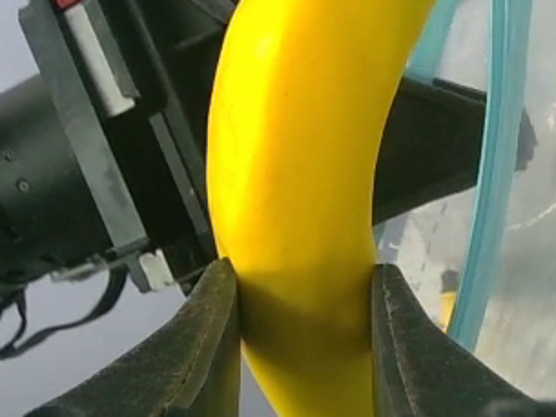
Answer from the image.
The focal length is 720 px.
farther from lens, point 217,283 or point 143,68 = point 143,68
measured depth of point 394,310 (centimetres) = 11.3
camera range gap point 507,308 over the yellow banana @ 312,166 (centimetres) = 35.1
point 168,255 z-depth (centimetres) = 18.1
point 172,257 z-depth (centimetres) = 18.2
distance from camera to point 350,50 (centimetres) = 12.4
